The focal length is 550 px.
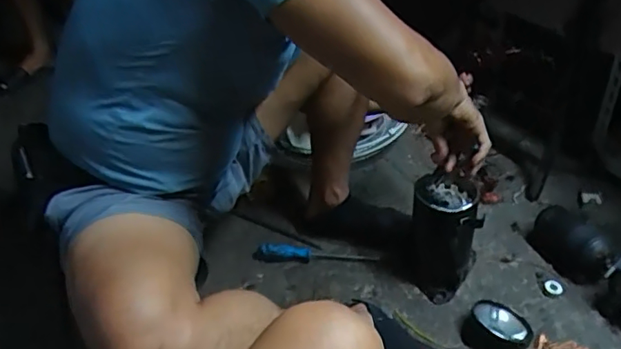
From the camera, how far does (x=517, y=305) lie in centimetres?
105.0

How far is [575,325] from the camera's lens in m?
1.011

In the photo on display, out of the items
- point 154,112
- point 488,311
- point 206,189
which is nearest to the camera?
point 154,112

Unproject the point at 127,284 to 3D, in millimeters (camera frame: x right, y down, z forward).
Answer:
(-196, 118, 593)

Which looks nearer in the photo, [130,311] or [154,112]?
[130,311]

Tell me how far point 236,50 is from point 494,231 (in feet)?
2.332

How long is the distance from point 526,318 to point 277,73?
0.645 m

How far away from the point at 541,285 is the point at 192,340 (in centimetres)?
73.7

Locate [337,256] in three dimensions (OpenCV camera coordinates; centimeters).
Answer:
(5.6, 17.4, 117.0)

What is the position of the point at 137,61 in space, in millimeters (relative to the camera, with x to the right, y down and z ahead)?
(-231, -151, 735)

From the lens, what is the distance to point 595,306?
1029 millimetres

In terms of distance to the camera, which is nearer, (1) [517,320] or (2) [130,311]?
(2) [130,311]

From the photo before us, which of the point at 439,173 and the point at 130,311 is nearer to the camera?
the point at 130,311

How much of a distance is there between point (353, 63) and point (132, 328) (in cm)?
37.1

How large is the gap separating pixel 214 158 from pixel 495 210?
28.16 inches

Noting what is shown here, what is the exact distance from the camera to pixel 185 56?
75.7 cm

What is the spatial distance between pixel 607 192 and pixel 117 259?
1110 mm

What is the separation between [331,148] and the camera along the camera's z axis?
3.490 feet

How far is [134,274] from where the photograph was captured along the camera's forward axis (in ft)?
2.000

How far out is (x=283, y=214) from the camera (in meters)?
1.259

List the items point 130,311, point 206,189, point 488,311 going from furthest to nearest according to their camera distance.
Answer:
point 488,311, point 206,189, point 130,311

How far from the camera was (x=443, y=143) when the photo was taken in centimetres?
92.4

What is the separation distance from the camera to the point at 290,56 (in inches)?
31.87
